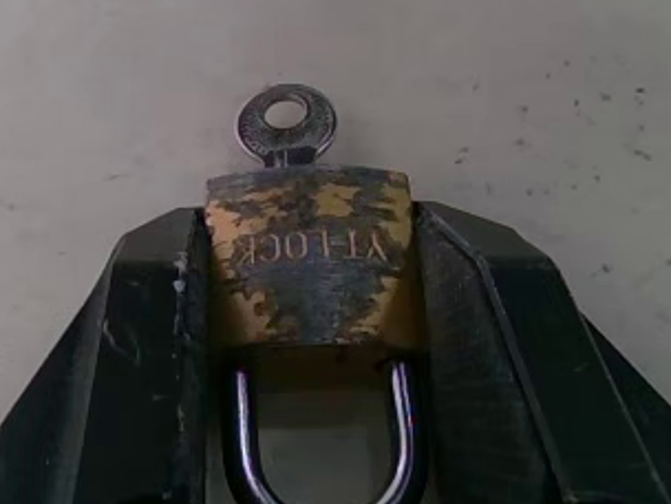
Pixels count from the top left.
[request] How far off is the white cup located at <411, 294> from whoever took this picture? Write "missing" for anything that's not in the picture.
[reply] missing
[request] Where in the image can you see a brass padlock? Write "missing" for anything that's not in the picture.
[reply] <314, 266>
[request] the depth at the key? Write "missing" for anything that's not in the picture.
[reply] 11.4 cm.
